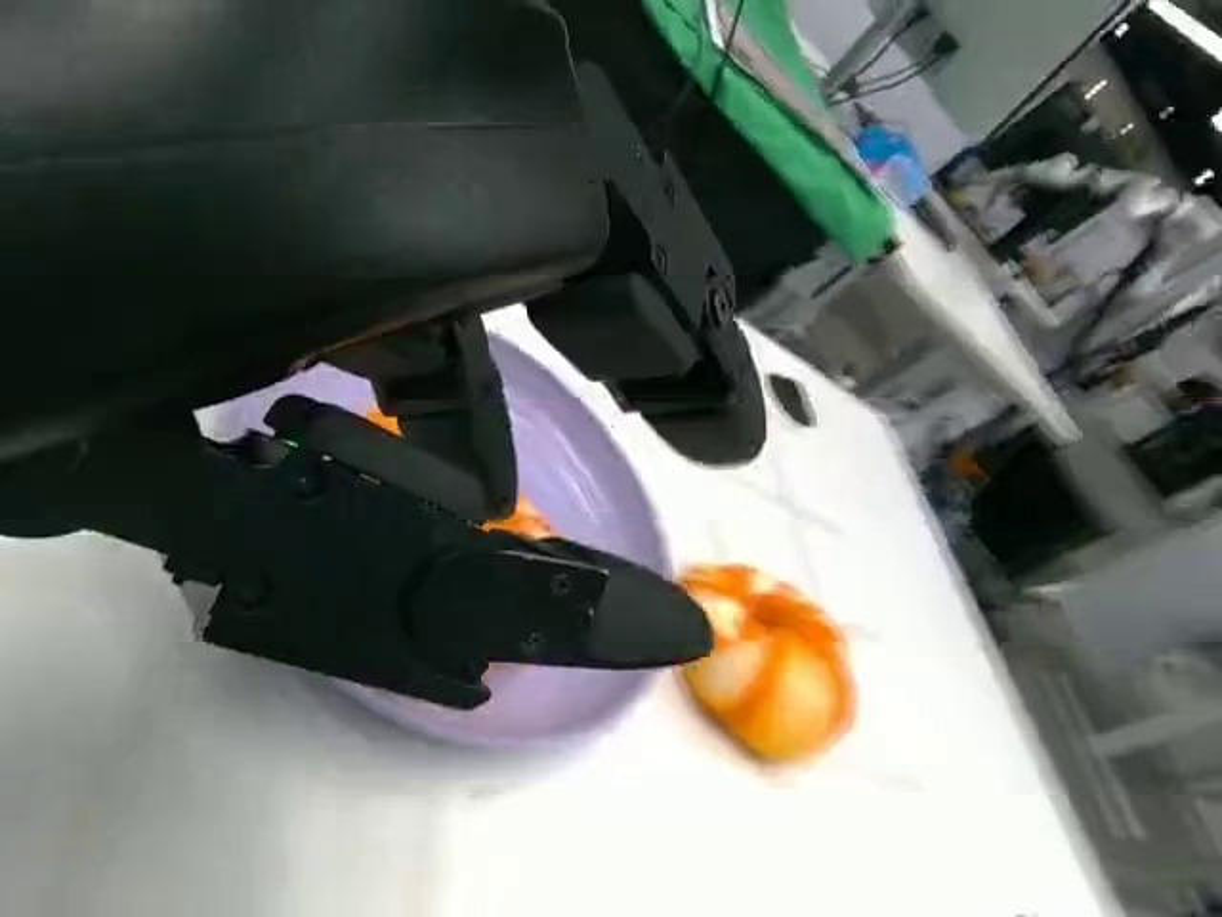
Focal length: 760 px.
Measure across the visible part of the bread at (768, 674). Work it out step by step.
Physical span ≈ 10.0 cm
Opposite edges: (768, 575), (768, 763)
Span in pixels = 763 - 575 = 188 px
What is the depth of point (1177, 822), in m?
2.72
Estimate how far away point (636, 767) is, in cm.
31.0
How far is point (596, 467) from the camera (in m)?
0.38
